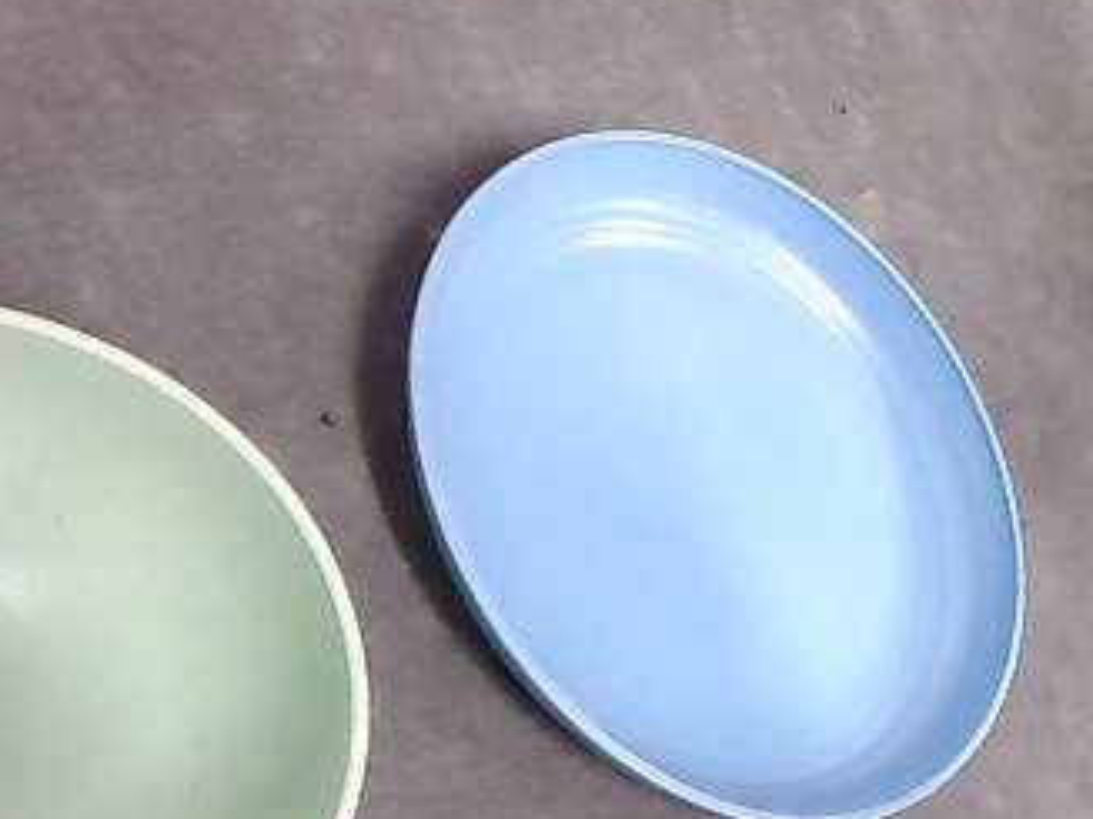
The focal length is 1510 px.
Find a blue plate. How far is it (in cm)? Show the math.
Position in the image: (713, 476)
Opposite edges: (547, 148), (881, 815)
Size in pixels = √((881 − 547)² + (815 − 148)²) = 746 px
True size ≈ 19.5 cm
Depth = focal length × true size ÷ size in pixels = 1510 × 19.5 ÷ 746 = 39.5 cm
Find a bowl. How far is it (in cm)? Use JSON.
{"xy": [18, 693], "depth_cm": 29.6}
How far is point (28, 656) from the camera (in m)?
0.298
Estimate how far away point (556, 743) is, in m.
0.369
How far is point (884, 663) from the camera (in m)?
0.435
